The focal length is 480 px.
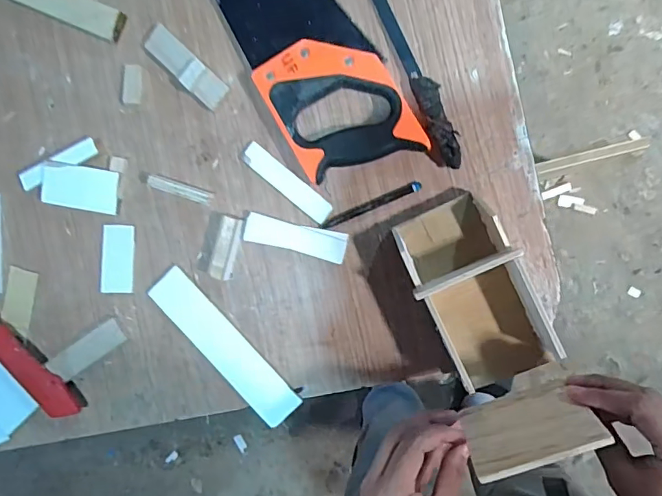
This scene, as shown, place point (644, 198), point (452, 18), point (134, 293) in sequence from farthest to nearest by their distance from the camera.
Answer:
point (644, 198), point (134, 293), point (452, 18)

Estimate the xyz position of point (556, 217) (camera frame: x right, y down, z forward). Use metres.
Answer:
(0.543, -0.074, 1.151)

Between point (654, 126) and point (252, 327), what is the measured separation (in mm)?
1142

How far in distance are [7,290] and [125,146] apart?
20.3 cm

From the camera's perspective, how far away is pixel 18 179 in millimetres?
495

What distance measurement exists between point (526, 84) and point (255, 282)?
0.987 metres

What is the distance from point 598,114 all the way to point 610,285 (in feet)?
1.358

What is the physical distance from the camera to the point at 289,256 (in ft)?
1.551

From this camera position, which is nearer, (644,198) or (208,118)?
(208,118)

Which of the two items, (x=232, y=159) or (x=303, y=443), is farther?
(x=303, y=443)

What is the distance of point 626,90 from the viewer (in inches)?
45.25

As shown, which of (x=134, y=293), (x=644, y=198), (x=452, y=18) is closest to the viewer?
(x=452, y=18)

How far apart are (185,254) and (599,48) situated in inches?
45.19

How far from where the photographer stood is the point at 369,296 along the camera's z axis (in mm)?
467

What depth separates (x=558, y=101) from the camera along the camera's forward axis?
1.155 m

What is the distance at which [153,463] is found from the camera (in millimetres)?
1330

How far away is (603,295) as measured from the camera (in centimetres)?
116.2

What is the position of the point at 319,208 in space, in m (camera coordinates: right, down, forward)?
(-0.012, -0.039, 0.467)

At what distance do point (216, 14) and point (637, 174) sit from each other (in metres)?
1.079

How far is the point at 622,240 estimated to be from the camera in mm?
1155

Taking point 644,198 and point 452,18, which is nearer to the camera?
point 452,18

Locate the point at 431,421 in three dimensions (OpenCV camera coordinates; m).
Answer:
(0.082, 0.142, 0.390)

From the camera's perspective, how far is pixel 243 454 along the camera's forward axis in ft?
4.133
